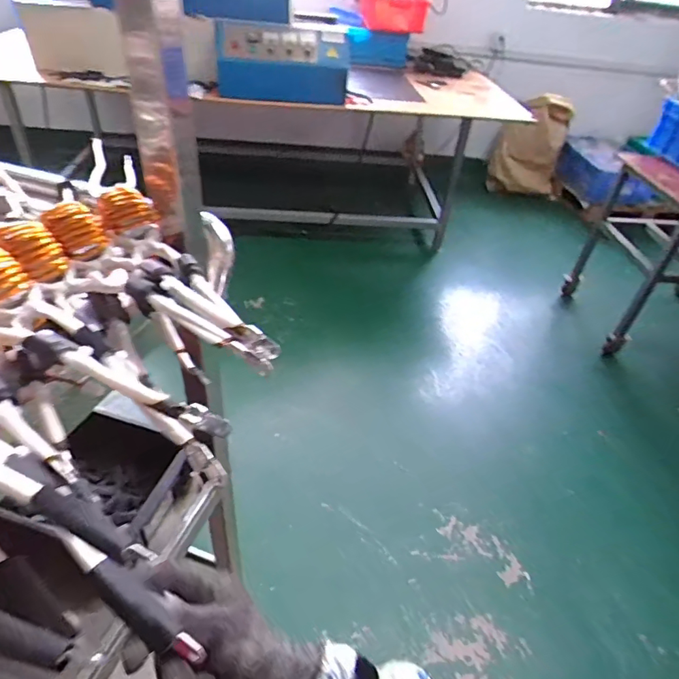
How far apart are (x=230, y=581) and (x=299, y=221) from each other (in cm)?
222.3

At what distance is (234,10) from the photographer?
177.5 cm

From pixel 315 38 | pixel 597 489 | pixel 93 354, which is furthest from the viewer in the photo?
pixel 315 38

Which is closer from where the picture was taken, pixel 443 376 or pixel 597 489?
pixel 597 489

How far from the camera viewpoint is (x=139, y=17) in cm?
182.6

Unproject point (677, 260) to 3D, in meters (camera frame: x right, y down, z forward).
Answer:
(1.163, -0.271, 1.667)

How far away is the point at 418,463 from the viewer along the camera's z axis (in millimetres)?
1739

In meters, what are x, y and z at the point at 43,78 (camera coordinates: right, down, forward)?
(-1.121, -0.987, 1.833)

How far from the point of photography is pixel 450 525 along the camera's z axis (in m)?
1.292

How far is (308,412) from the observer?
1851 mm

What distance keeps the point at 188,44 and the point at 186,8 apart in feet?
0.398

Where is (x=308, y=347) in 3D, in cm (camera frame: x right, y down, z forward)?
(-12.1, 2.9, 188.5)

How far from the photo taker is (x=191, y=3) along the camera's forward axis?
1.839 meters

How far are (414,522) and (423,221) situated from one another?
149.6 cm

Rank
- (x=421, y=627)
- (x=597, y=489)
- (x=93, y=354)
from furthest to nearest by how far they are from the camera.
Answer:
1. (x=597, y=489)
2. (x=421, y=627)
3. (x=93, y=354)

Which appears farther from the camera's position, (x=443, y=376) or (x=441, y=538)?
(x=443, y=376)

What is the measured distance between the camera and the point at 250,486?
1.361 m

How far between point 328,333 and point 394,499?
74.2 cm

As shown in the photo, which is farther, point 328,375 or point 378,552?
point 328,375

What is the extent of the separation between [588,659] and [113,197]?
1.269 meters

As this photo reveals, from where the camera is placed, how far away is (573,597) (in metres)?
1.181

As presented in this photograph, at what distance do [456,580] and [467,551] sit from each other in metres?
0.090

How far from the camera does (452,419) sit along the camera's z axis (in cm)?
174.0
